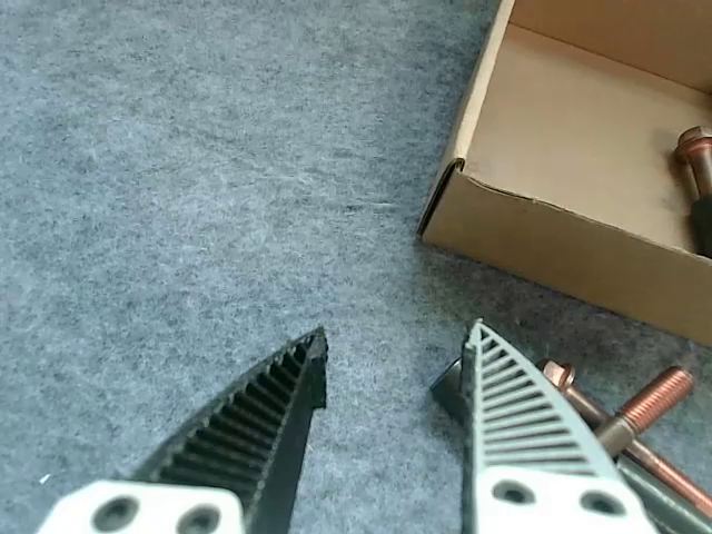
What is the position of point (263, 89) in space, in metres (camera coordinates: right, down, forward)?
(-0.043, -0.081, 0.232)

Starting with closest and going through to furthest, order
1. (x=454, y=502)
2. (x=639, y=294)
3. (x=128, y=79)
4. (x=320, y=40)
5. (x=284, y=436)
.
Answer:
(x=284, y=436)
(x=454, y=502)
(x=639, y=294)
(x=128, y=79)
(x=320, y=40)

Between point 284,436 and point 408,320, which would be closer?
point 284,436

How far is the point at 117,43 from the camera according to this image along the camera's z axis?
9.26 inches

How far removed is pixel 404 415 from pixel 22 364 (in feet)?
0.422

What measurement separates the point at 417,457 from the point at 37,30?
25.2cm

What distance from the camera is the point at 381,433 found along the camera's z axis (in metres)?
0.170

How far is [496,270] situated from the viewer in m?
0.203

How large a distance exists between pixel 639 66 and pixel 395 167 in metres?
0.149

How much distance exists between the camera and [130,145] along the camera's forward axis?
21.0 centimetres

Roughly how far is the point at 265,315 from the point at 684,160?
20.3 cm

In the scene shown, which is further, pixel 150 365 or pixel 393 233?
pixel 393 233

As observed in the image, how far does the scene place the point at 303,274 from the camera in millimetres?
193

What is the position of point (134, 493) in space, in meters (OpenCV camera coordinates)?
(-0.033, 0.034, 0.075)

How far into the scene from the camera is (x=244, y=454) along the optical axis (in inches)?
3.54

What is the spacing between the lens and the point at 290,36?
0.819 ft

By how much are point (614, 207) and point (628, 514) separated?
0.176m

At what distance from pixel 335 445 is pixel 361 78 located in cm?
16.8

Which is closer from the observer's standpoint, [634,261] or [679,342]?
[634,261]

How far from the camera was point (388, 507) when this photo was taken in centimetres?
16.0

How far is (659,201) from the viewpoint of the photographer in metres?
0.224

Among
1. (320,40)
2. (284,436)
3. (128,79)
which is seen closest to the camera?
(284,436)

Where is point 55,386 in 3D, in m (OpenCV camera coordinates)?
(-0.099, 0.039, 0.165)
